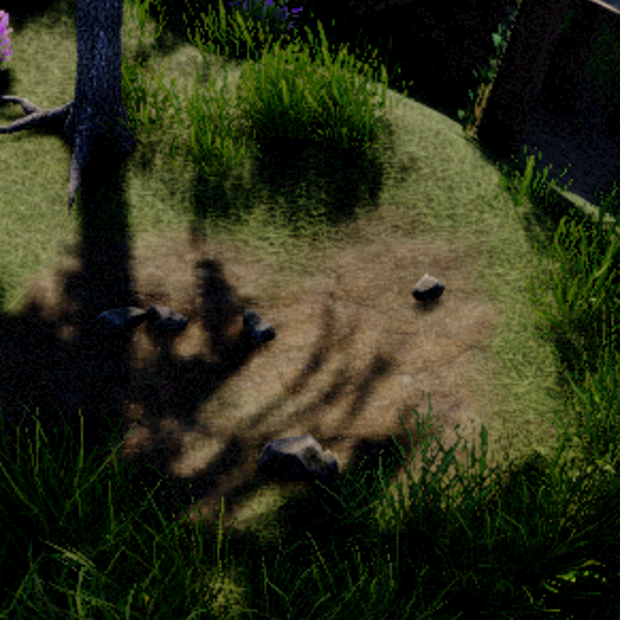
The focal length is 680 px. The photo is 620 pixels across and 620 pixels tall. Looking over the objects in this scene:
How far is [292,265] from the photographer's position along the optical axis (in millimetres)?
5237

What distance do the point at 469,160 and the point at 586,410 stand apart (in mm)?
2930

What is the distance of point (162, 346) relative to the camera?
4.48 m

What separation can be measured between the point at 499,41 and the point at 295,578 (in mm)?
4884

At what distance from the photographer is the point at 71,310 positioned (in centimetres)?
464

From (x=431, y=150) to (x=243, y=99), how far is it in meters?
1.66

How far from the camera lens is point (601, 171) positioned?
29.6ft

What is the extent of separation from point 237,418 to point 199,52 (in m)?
4.81

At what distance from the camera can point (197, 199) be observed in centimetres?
577

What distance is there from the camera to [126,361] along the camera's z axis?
4.30 meters

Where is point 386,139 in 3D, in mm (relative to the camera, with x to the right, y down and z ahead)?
(689, -1387, 5968)

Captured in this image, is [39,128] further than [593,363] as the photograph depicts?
Yes

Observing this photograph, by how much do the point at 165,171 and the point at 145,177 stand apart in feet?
0.52

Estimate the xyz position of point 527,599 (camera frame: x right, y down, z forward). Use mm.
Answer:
(970, 1307, 2805)

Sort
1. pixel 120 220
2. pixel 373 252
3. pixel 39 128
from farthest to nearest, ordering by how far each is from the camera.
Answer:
pixel 39 128, pixel 120 220, pixel 373 252

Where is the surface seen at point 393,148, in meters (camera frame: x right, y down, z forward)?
(0.73, -1.31, 5.90)

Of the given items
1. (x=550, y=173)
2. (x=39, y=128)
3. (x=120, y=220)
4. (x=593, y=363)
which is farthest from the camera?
(x=550, y=173)

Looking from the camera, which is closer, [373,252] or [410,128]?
[373,252]

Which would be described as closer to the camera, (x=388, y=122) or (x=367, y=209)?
(x=367, y=209)

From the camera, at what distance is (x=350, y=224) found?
17.7 ft

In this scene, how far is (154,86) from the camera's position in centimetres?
707

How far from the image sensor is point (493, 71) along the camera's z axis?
20.4ft

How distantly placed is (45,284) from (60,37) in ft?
12.2
